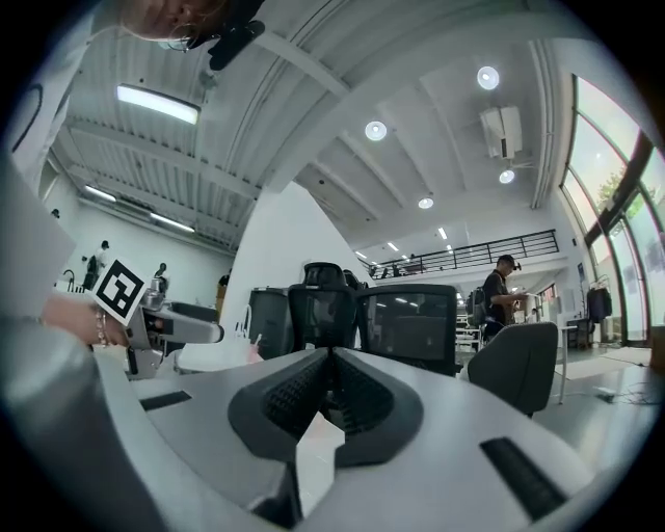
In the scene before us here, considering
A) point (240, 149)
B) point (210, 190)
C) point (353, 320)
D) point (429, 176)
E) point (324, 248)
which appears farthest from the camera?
point (429, 176)

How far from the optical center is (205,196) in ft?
7.86

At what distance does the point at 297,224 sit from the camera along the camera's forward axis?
9.729 ft

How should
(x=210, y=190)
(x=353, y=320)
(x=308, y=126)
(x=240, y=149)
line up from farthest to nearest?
(x=210, y=190), (x=240, y=149), (x=308, y=126), (x=353, y=320)

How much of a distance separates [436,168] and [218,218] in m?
6.86

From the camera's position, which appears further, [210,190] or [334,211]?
[334,211]

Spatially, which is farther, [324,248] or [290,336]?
[324,248]

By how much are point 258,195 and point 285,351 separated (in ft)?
7.39

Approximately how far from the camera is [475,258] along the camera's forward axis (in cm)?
431.6

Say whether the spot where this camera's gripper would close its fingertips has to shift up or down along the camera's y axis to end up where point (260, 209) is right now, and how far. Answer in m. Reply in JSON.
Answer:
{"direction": "up", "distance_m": 0.802}

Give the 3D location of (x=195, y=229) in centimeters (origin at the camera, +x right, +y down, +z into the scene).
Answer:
(-356.0, -101.9, 322.6)

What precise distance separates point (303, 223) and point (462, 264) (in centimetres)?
553.1

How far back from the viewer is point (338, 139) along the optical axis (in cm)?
404.5

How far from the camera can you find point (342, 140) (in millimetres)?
4081

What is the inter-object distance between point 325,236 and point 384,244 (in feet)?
14.62

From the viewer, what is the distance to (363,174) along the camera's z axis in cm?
524.2

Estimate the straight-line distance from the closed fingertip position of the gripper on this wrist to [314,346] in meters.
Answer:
0.87

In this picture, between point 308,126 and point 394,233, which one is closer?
point 308,126

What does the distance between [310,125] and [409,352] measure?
189.8cm

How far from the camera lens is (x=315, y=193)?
6.16 m

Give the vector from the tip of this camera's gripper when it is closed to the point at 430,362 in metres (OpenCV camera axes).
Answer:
(0.440, 0.362, 0.451)

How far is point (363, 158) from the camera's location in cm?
459.2

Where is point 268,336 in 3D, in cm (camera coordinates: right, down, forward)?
(-59.2, 63.2, 131.8)

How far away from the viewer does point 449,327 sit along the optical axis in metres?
0.52

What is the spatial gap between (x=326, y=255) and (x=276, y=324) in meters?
2.33

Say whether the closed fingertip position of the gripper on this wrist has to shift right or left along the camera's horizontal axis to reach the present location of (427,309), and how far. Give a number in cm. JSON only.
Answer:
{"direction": "right", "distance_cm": 39.7}

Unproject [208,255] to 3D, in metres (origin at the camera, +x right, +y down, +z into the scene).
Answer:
(-3.463, -0.364, 3.664)
